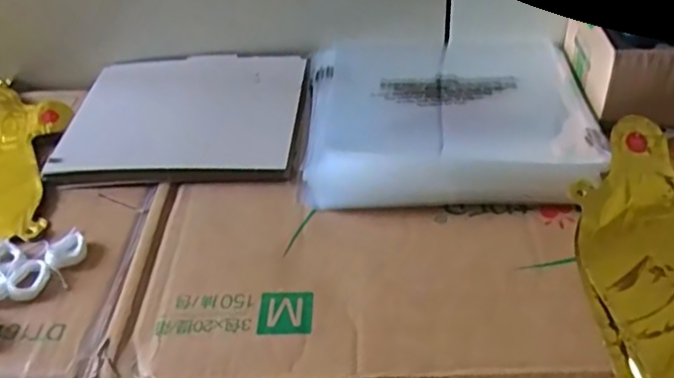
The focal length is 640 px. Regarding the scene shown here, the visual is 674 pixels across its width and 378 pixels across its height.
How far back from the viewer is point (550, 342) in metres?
0.37

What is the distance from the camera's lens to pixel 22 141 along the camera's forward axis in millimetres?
569

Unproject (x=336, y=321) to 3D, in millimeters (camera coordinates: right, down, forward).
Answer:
(0, 82, 397)

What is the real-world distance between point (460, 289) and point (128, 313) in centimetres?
21.6

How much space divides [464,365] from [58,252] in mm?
289

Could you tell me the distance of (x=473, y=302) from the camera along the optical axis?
1.311 feet

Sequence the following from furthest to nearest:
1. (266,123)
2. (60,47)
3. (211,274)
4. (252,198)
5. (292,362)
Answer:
(60,47) → (266,123) → (252,198) → (211,274) → (292,362)

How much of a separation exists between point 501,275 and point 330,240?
12.0 cm

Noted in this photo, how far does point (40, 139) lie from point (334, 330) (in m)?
0.34

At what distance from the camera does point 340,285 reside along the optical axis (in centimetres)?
42.1

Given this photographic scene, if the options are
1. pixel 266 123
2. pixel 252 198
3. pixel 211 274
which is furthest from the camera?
pixel 266 123

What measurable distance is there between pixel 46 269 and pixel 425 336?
0.864 ft

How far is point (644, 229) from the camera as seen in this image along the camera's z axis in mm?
422

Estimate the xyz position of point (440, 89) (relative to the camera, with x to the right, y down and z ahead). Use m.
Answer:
(0.091, -0.087, 0.559)

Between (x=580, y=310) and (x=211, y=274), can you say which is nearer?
(x=580, y=310)

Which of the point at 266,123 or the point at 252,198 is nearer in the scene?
the point at 252,198

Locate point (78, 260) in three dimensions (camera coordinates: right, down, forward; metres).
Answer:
(-0.184, 0.051, 0.455)

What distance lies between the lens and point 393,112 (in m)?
0.53

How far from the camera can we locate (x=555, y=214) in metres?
0.46

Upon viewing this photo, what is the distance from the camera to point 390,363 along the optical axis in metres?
0.37

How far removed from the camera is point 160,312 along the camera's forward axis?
413mm

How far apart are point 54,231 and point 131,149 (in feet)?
0.38

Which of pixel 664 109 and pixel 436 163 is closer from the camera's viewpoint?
pixel 436 163
